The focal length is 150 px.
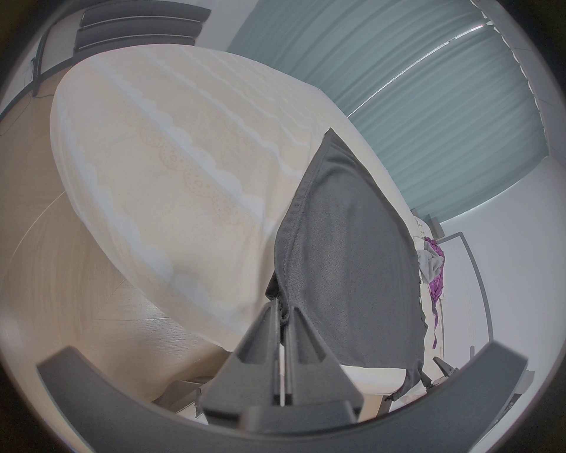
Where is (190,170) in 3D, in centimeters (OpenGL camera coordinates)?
(-6.9, 4.2, -9.9)

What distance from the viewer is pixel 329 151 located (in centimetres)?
25.7

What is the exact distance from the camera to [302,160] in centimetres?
19.7

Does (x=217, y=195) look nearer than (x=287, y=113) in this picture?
Yes

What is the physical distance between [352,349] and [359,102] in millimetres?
1778

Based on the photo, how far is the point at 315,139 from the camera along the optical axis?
26.4 cm

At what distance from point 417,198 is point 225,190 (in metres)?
2.144

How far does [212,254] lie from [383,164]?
1.873 meters

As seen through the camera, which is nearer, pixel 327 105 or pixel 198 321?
pixel 198 321

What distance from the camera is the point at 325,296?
0.431 feet

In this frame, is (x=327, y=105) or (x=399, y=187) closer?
(x=327, y=105)

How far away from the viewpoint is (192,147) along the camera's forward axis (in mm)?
106

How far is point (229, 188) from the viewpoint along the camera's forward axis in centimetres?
11.5

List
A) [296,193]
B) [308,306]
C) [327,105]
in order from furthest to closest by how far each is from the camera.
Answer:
1. [327,105]
2. [296,193]
3. [308,306]

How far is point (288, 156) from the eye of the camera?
18.3 cm

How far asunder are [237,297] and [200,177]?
0.090 m

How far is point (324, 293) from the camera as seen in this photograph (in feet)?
0.434

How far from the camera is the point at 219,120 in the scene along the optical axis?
0.444 ft

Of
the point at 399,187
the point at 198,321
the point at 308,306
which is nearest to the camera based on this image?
the point at 198,321

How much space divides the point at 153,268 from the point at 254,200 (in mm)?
89

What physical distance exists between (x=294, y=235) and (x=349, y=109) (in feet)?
5.588

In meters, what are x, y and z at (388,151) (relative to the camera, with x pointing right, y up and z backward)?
(1.100, 0.783, -1.297)

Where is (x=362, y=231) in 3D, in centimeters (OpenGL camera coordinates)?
(12.3, -0.8, -22.1)
